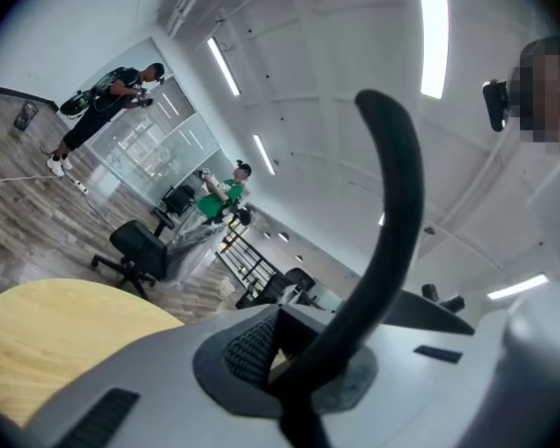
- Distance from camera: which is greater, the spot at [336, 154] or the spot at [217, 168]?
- The spot at [217, 168].
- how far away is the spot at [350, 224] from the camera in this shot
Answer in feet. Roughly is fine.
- 14 feet.
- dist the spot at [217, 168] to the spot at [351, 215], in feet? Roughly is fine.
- 14 feet.
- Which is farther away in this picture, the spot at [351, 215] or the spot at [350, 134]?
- The spot at [351, 215].
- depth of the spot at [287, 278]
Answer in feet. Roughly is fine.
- 5 feet.
